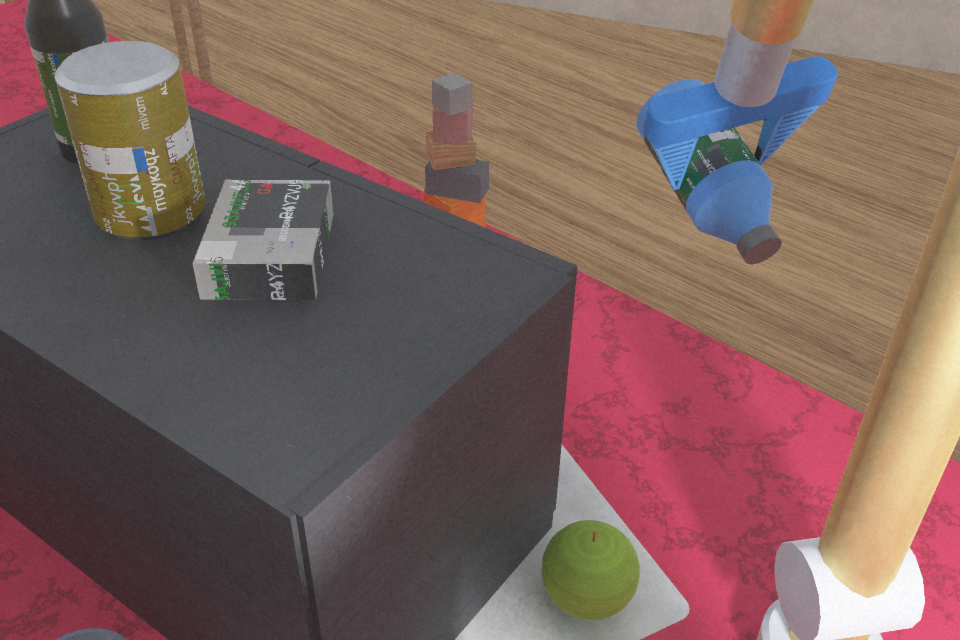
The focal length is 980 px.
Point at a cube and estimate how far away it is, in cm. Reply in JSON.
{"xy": [452, 127], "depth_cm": 101.7}
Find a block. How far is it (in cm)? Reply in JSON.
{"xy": [452, 94], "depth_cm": 98.5}
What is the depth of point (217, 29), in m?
3.096
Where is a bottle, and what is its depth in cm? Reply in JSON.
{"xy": [724, 188], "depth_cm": 72.5}
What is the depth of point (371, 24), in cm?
314.1
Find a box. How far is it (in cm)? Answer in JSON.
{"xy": [265, 241], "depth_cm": 60.1}
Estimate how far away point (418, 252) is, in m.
0.644
